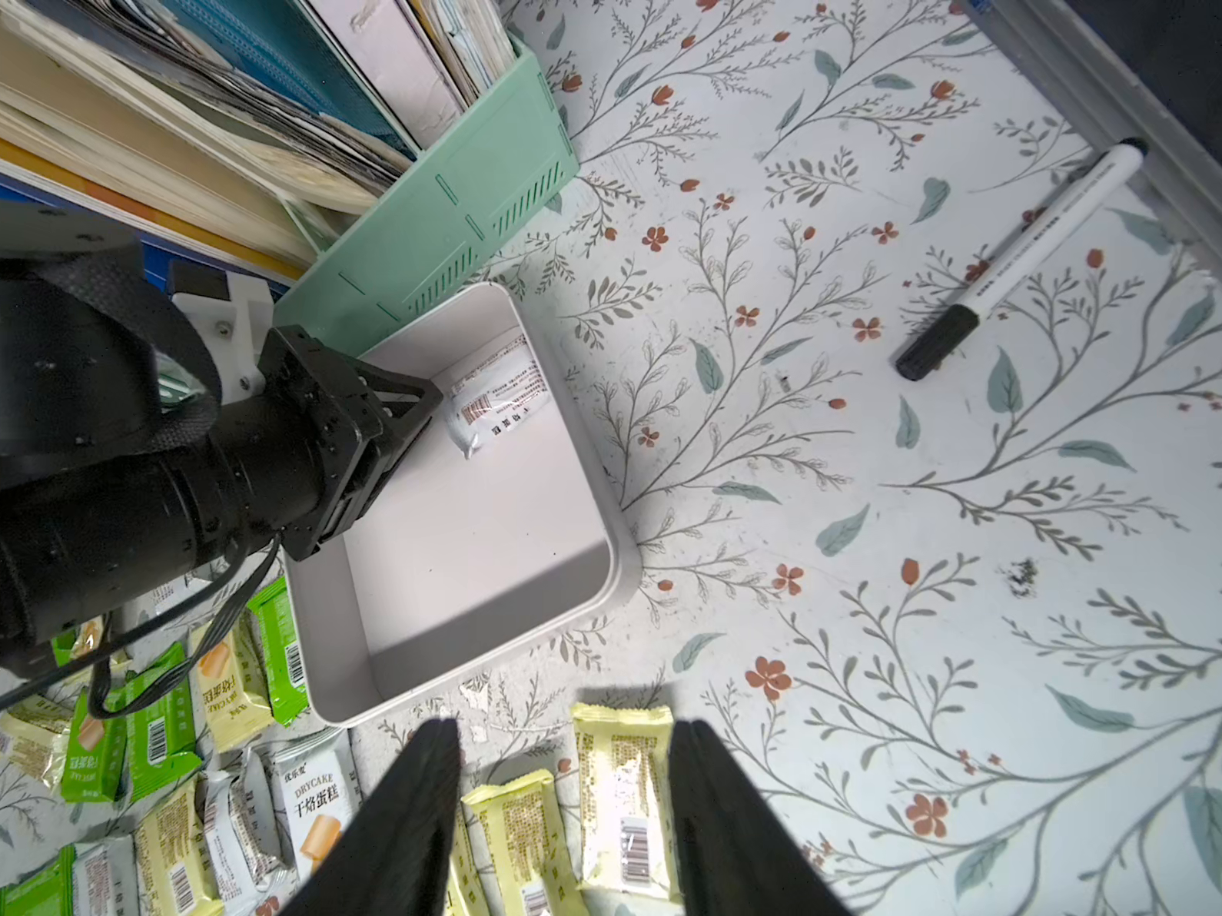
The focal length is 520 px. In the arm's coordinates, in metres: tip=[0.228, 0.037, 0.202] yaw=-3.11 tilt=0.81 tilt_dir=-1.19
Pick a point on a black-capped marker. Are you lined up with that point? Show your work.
Black-capped marker: pixel (1011, 263)
Going straight down, the gripper lands at: (695, 664)
Gap right in the image ≈ 0.165 m
Gap up in the image ≈ 0.179 m
Image right, in the arm's axes = (cos(yaw), sin(yaw)) = (cos(-3.11), sin(-3.11)) = (-1.000, -0.032)
Image up, in the arm's axes = (-sin(yaw), cos(yaw)) = (0.032, -1.000)
Move = gap right × image right + gap up × image up = 0.165 × (-1.000, -0.032) + 0.179 × (0.032, -1.000) = (-0.159, -0.184) m
New position = tip + move = (0.228, 0.037) + (-0.159, -0.184) = (0.069, -0.147) m
Length of the move = √((-0.159)² + (-0.184)²) = 0.243 m
Lined up (within 0.02 m)? 0.243 ≥ 0.02, so no
